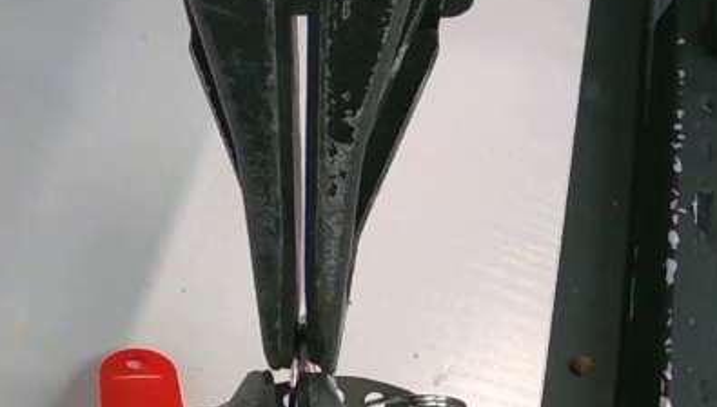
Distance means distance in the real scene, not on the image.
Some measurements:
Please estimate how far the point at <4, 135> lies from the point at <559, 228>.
As the crow flies, the point at <4, 135> to the point at <559, 228> is 7.7 inches.

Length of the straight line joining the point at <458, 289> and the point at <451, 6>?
From the point at <458, 289> to the point at <451, 6> it is 4.6 inches.

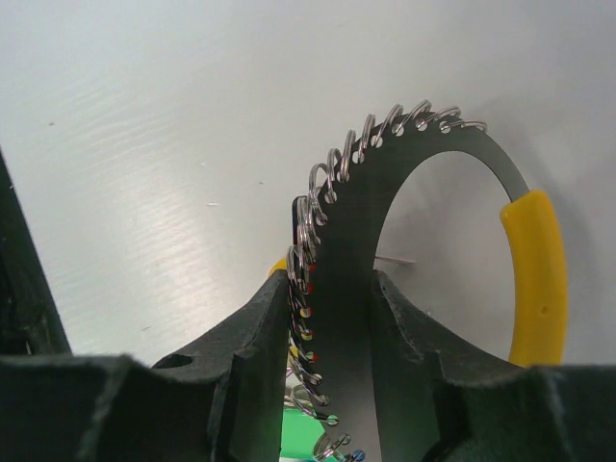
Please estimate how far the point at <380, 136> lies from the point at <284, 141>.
As the crow flies, the point at <380, 136> to the point at <284, 141> is 3.2 inches.

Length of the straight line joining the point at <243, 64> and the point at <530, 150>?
From the point at <243, 64> to the point at <530, 150> it is 5.7 inches.

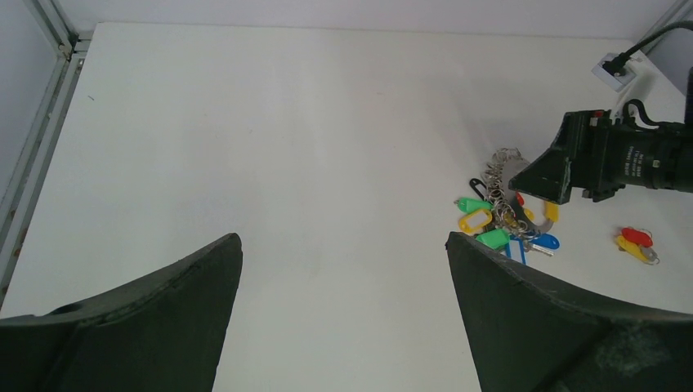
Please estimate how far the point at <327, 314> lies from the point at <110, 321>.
As the crow flies, the point at <327, 314> to the point at <110, 321> is 12.8 inches.

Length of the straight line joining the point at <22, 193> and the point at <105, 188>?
From the point at <22, 193> to the point at <105, 188> it is 3.8 inches.

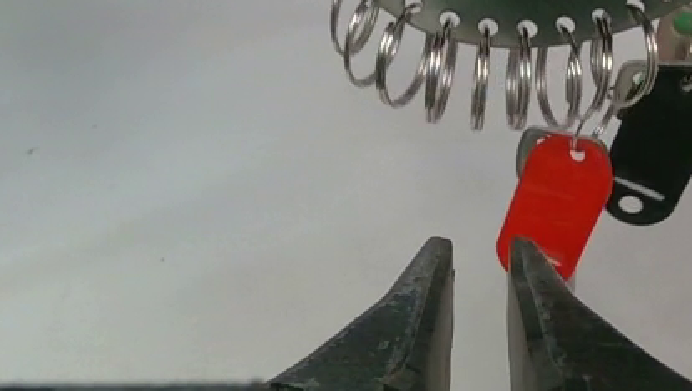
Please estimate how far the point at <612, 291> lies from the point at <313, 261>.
As the crow flies, the point at <612, 291> to the point at <313, 261> is 5.4 inches.

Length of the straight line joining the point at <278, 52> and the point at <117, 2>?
From the point at <278, 52> to the point at <117, 2> it is 4.2 inches.

